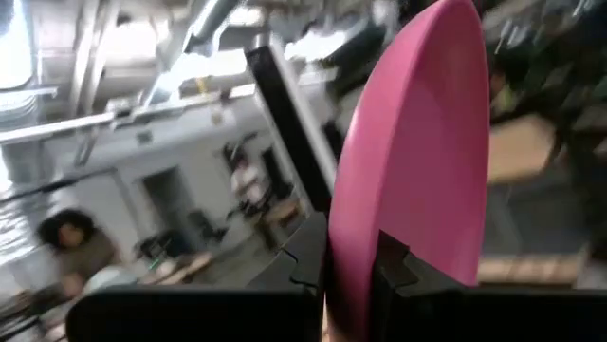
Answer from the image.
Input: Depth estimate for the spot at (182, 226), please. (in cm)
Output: 398.8 cm.
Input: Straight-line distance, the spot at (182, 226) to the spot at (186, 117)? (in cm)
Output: 143.7 cm.
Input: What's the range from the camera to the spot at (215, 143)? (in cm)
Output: 419.7 cm.
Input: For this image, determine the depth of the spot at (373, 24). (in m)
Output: 4.386 m.
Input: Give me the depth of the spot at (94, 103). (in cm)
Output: 342.7 cm.
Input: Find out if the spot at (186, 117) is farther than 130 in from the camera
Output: Yes.
